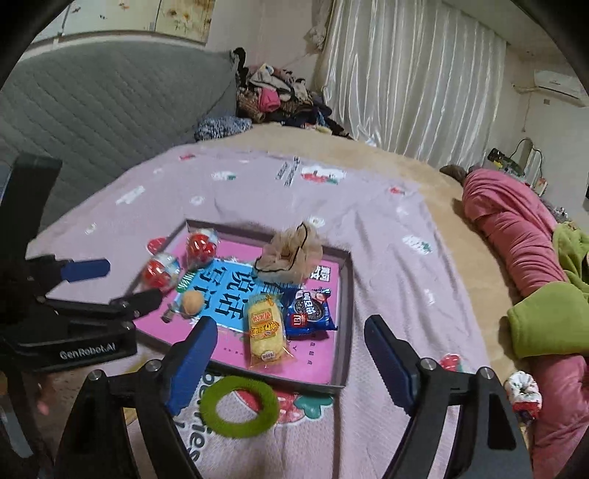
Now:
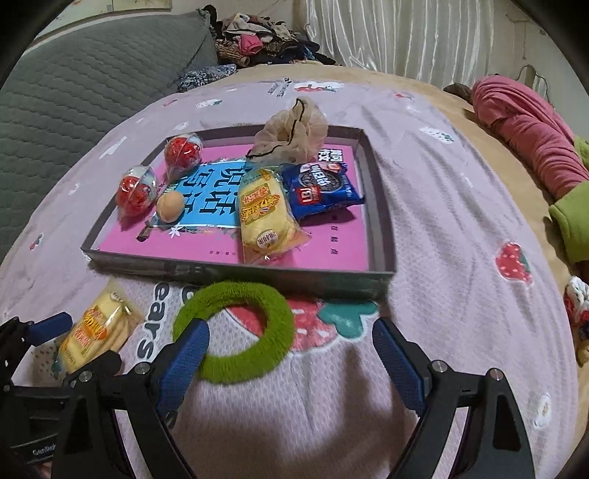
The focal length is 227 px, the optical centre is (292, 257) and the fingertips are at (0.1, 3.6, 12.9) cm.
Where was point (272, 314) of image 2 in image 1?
[266, 403]
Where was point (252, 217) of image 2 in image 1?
[259, 336]
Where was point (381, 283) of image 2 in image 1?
[336, 389]
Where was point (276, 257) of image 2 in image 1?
[271, 364]
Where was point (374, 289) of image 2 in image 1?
[332, 391]
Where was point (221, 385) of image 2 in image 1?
[231, 438]
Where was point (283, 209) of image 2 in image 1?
[280, 336]
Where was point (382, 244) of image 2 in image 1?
[343, 363]
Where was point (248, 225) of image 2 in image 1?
[256, 342]
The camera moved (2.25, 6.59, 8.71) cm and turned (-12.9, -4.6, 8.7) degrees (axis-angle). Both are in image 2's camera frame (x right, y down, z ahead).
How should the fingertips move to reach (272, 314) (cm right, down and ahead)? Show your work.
Match in image 1: (266, 403)
Lens distortion: large, but it has little effect on this depth
Without the rotation = (266, 403) rotated by (12.9, 4.6, -8.7) degrees = (302, 339)
Parallax in x = 302 − 272 = 30 px
Pixels from centre = 302 − 292 = 10 px
Depth = (focal length × move right − pixels from centre × move ahead) / parallax = (227 × 2.25 − 10 × 8.71) / 30 = (510.75 − 87.1) / 30 = 423.65 / 30 = 14.1 cm
Right of the camera = (x − centre x) × depth / focal length = (272 − 292) × 14.1 / 227 = -1.2 cm
Down from the camera = (y − centre y) × depth / focal length = (314 − 257) × 14.1 / 227 = 3.5 cm
From the fingertips = (right, down, depth) − fingertips = (-1.2, 3.5, 14.1) − (0.1, 3.6, 12.9) = (-1.3, -0.1, 1.2) cm
Between the fingers? maybe
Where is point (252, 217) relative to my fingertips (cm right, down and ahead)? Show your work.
Match in image 1: (259, 336)
Lens distortion: too large to triangulate
Depth by eye ≈ 17.0 cm
Right of the camera = (x − centre x) × depth / focal length = (252 − 292) × 17.0 / 227 = -3.0 cm
Down from the camera = (y − centre y) × depth / focal length = (217 − 257) × 17.0 / 227 = -3.0 cm
From the fingertips = (right, down, depth) − fingertips = (-3.0, -3.0, 17.0) − (0.1, 3.6, 12.9) = (-3.1, -6.6, 4.1) cm
Between the fingers? no
